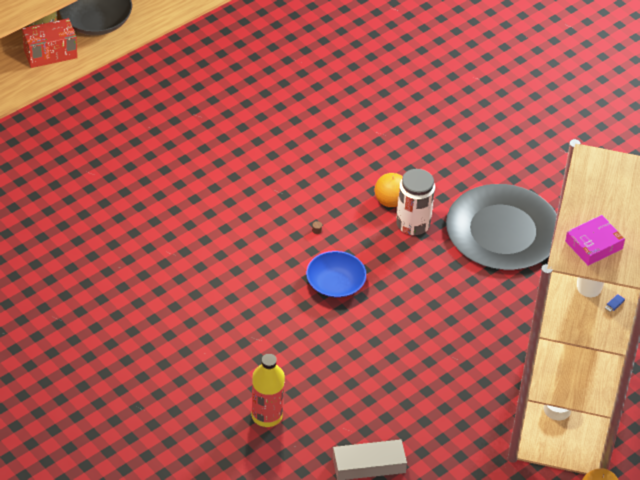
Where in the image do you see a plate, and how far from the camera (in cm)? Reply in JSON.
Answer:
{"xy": [502, 226], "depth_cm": 489.7}

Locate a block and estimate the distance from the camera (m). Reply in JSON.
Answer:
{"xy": [369, 460], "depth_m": 4.417}

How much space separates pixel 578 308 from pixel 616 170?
0.909 ft

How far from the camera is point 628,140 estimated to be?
5.099 metres

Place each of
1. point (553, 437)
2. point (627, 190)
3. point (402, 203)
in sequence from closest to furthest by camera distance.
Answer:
point (627, 190) → point (553, 437) → point (402, 203)

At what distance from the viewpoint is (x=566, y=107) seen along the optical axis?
5.163m

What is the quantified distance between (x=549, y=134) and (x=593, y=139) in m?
0.103

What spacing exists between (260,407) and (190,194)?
66.7 cm

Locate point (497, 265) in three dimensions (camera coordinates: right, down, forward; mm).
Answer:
(391, 56, 4807)

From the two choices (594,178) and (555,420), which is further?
(555,420)

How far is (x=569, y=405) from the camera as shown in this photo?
4.319 metres

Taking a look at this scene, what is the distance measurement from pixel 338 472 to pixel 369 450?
0.268 ft

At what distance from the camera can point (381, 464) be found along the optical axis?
441.2 centimetres

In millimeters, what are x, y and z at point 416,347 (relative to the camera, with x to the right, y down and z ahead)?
(206, 230, 4662)

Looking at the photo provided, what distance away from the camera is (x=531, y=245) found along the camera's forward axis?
4862mm

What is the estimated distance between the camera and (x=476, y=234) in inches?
192.05

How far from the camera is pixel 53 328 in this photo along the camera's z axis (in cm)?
465.5

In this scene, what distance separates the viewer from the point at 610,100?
5185mm

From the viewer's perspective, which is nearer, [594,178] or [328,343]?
[594,178]
